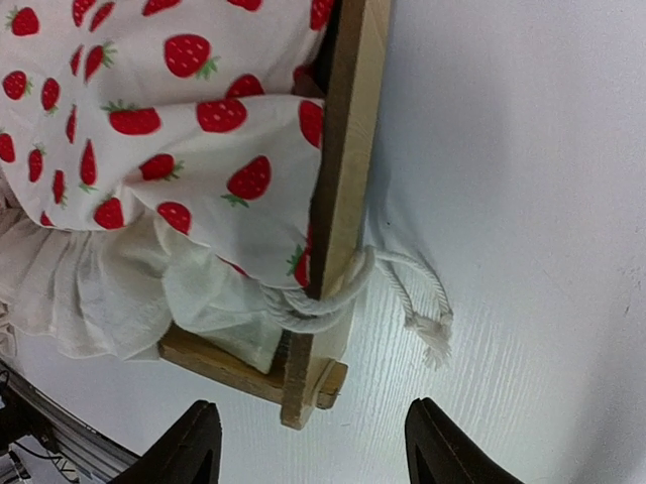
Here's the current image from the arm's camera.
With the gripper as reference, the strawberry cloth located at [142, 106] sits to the left.
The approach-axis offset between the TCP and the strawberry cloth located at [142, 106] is 2.1in.
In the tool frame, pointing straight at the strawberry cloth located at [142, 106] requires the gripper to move up.
